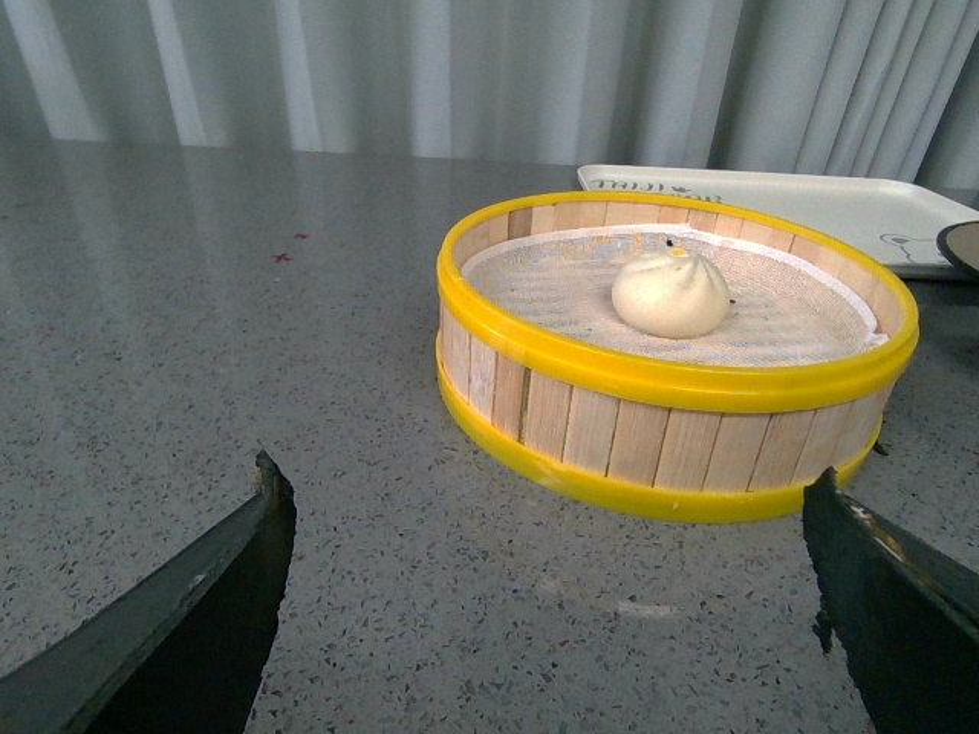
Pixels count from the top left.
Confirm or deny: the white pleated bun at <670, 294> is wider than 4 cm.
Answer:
Yes
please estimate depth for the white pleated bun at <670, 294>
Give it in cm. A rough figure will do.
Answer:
29 cm
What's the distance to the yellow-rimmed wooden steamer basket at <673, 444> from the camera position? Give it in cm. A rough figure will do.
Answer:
22 cm
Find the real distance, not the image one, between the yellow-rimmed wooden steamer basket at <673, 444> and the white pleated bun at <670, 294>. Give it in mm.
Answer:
99 mm
